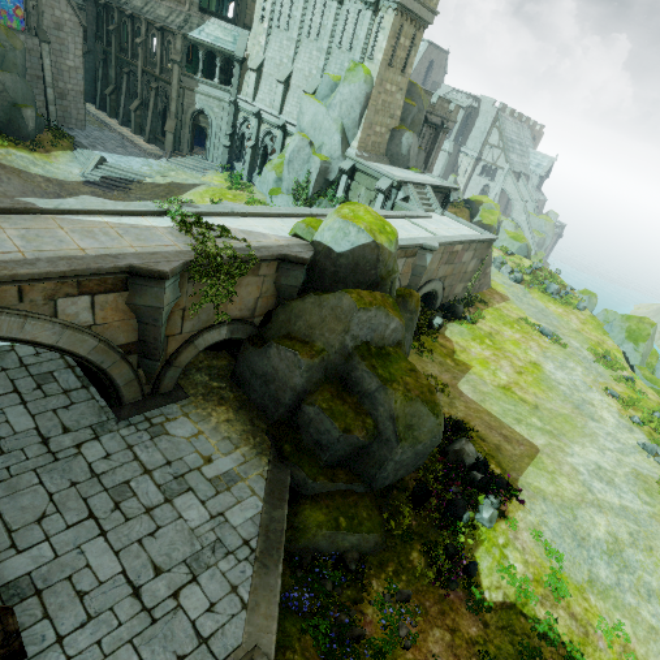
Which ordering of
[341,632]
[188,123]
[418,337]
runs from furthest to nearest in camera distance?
[188,123], [418,337], [341,632]

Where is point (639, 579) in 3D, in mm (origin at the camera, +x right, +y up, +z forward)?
(10708, -8637, 13243)

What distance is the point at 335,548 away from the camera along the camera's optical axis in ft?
39.7

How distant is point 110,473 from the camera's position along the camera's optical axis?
1131 centimetres

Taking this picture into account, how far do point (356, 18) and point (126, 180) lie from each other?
19.3 meters

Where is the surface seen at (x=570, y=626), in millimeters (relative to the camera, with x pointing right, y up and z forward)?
(7145, -8803, 11364)

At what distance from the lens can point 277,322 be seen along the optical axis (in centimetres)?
1534

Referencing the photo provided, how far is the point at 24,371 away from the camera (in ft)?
44.5

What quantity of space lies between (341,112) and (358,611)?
94.4 feet

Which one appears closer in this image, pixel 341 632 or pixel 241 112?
pixel 341 632

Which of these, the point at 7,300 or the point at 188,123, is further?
the point at 188,123

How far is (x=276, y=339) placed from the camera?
14.5 metres

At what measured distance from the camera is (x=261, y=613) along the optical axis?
9196 millimetres

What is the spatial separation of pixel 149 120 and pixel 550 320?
38405mm

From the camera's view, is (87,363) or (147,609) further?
(87,363)

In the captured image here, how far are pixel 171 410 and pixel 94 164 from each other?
2608 centimetres

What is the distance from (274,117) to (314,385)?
2781 centimetres

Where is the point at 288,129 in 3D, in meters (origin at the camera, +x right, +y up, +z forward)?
(-3.10, 15.31, 33.63)

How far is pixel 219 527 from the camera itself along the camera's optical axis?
35.3 feet

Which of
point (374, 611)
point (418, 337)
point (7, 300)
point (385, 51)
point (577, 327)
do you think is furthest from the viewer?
point (577, 327)

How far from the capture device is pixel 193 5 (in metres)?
35.2

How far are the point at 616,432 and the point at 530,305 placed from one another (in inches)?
610

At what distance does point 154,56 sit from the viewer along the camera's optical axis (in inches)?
1520
